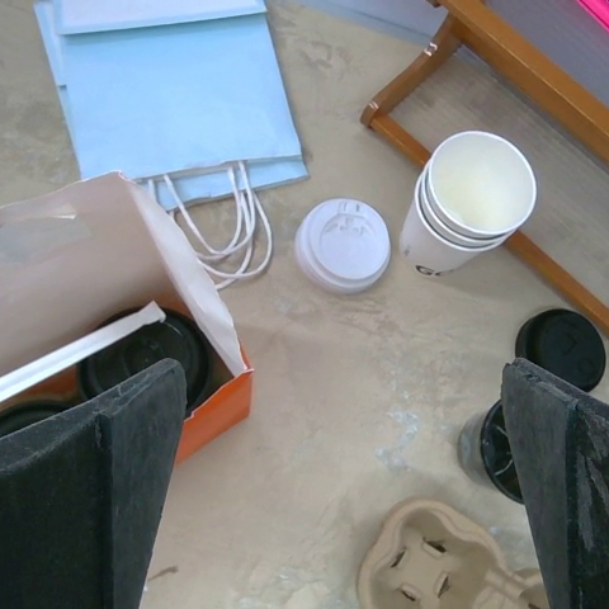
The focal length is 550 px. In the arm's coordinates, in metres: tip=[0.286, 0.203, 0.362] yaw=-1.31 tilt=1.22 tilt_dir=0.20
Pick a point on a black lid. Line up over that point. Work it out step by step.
Black lid: at (561, 343)
Going straight down, the gripper lands at: (287, 455)
Gap right in the picture: about 0.256 m
Gap up in the picture: about 0.103 m
Picture right, in the arm's axes = (cos(yaw), sin(yaw)) = (cos(-1.31), sin(-1.31)) = (0.258, -0.966)
Picture up, in the arm's axes = (-sin(yaw), cos(yaw)) = (0.966, 0.258)
Move = gap right * picture right + gap up * picture up = 0.256 * (0.258, -0.966) + 0.103 * (0.966, 0.258) = (0.166, -0.221) m
Goal = tip + move = (0.286, 0.203) + (0.166, -0.221) = (0.452, -0.018) m
Length of the move = sqrt(0.166^2 + (-0.221)^2) = 0.276 m
Already lined up (within 0.02 m)? 0.276 >= 0.02, so no
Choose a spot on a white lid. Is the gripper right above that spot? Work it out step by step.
White lid: at (344, 244)
Going straight down, the gripper lands at: (287, 455)
Gap right in the picture: about 0.045 m
Gap up in the picture: about 0.188 m
Picture right, in the arm's axes = (cos(yaw), sin(yaw)) = (cos(-1.31), sin(-1.31)) = (0.258, -0.966)
Picture up, in the arm's axes = (-sin(yaw), cos(yaw)) = (0.966, 0.258)
Move = gap right * picture right + gap up * picture up = 0.045 * (0.258, -0.966) + 0.188 * (0.966, 0.258) = (0.193, 0.005) m
Goal = tip + move = (0.286, 0.203) + (0.193, 0.005) = (0.479, 0.208) m
Length of the move = sqrt(0.193^2 + 0.005^2) = 0.193 m
Lined up (within 0.02 m)? 0.193 >= 0.02, so no
